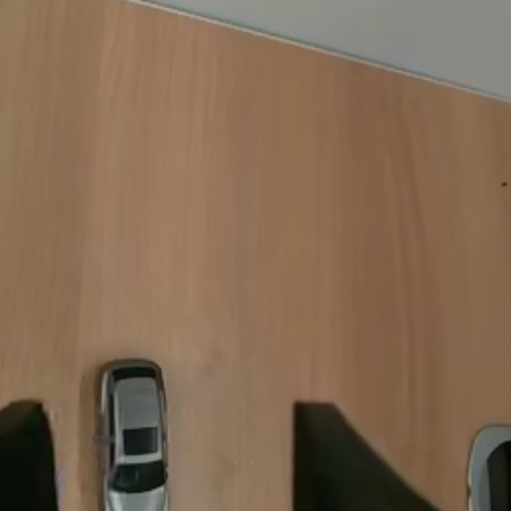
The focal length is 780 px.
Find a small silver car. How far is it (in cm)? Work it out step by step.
Location: (136, 472)
Opposite edges: (107, 448), (167, 447)
Size in pixels = √((167 - 107)² + (448 - 447)²) = 60 px
Real size ≈ 2.3 cm
Depth = focal length · real size / size in pixels = 780 · 2.3 / 60 = 29.9 cm
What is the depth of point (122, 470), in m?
0.295
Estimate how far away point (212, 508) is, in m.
0.326
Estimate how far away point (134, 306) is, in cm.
33.3
